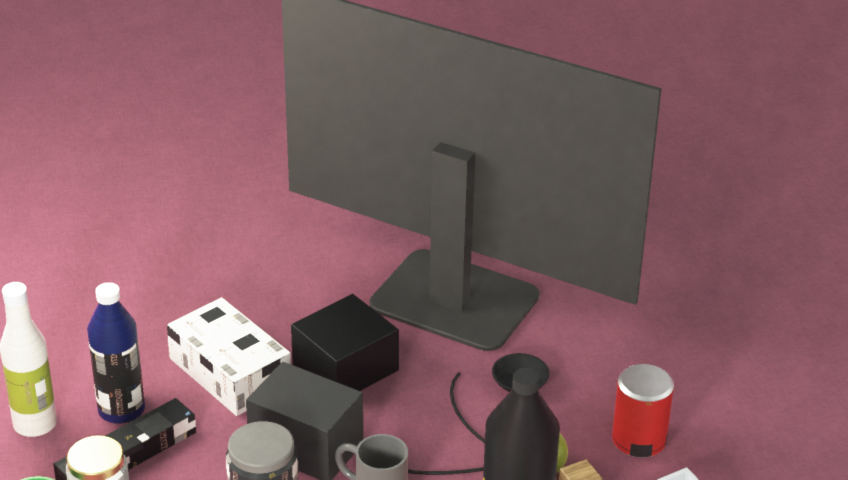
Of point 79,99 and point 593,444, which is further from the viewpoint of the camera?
point 79,99

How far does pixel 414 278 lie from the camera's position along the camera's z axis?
8.758 feet

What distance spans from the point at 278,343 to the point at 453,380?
253 mm

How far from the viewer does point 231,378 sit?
239.8cm

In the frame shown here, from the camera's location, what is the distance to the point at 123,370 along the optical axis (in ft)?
7.754

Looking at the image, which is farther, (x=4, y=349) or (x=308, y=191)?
(x=308, y=191)

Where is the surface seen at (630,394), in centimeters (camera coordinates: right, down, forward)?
(27.2, 20.3, 231.7)

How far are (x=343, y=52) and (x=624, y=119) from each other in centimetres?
42.8

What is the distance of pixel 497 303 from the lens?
2.624 metres

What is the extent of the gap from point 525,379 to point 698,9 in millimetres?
1526

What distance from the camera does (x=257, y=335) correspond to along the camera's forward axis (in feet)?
8.110

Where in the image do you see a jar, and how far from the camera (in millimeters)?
[262, 453], 2182 millimeters

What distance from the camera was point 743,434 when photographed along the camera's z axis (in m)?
2.416

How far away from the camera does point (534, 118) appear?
2.381m

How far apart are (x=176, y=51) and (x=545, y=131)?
105.6 cm

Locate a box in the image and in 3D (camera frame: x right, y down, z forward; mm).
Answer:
[224,352], at (-277, 156, 2442)

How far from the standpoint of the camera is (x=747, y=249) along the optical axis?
275.7cm

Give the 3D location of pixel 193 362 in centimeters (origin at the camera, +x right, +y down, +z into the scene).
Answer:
(-32.4, 17.2, 247.0)

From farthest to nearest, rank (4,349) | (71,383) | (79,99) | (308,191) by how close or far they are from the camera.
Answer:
(79,99), (308,191), (71,383), (4,349)
